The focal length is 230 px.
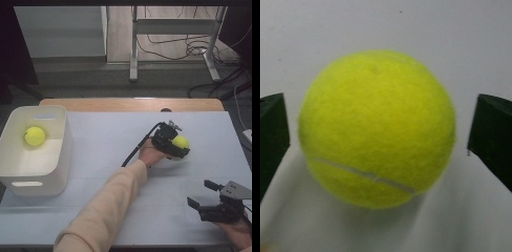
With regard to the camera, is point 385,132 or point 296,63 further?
point 296,63

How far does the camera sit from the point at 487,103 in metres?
0.092

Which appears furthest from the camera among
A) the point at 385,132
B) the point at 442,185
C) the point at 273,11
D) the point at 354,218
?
the point at 273,11

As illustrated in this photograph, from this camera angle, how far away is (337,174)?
77 mm

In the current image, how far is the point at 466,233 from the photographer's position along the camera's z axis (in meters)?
0.125

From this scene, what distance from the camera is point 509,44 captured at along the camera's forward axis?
0.208m

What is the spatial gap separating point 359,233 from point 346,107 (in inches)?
2.78

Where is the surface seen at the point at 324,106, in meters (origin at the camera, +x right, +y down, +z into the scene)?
(-0.021, -0.006, 0.074)

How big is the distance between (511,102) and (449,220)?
0.229ft

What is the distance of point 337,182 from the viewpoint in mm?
79

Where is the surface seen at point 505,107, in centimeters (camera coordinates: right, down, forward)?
(4.3, -0.7, 8.7)

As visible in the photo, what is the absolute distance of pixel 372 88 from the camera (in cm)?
7.3

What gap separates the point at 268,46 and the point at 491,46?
0.178 metres

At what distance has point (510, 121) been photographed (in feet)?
0.269

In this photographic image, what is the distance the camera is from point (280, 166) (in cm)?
11.5

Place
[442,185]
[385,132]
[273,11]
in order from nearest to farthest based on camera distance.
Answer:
[385,132], [442,185], [273,11]

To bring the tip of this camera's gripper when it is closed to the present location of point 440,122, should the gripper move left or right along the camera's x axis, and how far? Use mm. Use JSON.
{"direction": "right", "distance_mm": 24}

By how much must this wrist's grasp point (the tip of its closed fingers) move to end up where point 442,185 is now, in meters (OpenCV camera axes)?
(0.037, 0.039, 0.026)

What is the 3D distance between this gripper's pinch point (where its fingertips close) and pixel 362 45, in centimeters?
8.3

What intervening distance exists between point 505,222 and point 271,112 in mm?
134

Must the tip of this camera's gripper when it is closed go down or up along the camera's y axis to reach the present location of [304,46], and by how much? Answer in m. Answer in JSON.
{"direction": "up", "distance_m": 0.051}

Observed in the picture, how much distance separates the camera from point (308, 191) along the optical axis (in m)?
0.113

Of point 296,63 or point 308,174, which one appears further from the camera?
point 296,63

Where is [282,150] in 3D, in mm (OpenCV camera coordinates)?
(-42, 10, 89)

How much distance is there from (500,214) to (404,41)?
0.444 feet

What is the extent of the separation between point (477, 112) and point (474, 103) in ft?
0.247

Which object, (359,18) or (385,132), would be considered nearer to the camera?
(385,132)
